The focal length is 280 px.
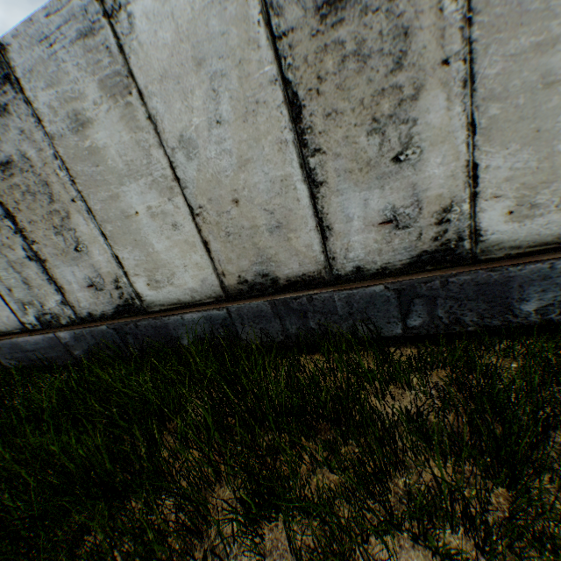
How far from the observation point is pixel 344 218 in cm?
253

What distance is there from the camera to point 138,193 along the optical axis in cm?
290

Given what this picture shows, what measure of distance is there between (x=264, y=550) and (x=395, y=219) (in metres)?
2.57

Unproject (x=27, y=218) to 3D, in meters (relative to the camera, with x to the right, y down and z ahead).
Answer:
(-3.08, -0.75, 3.42)

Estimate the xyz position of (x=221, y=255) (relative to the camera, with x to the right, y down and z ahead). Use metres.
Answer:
(-0.63, -0.27, 3.01)

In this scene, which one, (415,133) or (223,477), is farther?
(223,477)

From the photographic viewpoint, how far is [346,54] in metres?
2.01

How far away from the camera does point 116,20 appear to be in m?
2.25

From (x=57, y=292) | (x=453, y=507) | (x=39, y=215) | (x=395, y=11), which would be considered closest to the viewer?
(x=453, y=507)

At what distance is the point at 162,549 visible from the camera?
5.45 ft

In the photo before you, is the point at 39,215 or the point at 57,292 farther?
the point at 57,292

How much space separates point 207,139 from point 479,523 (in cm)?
319

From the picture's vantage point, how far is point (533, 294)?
7.90 feet

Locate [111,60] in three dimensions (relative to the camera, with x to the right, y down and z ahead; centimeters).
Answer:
(-144, -188, 239)

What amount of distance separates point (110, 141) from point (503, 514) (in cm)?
412

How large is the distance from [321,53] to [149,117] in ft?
5.15

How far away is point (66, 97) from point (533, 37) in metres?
3.70

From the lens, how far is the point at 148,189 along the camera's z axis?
9.38 ft

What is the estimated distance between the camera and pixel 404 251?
254 centimetres

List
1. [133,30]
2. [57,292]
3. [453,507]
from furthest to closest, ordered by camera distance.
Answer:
[57,292] → [133,30] → [453,507]

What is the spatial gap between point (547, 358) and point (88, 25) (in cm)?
451

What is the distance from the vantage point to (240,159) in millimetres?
2508
